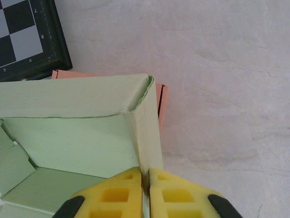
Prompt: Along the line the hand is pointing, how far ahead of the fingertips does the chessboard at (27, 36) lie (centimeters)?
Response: 19.5

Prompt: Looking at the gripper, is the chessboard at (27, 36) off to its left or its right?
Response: left

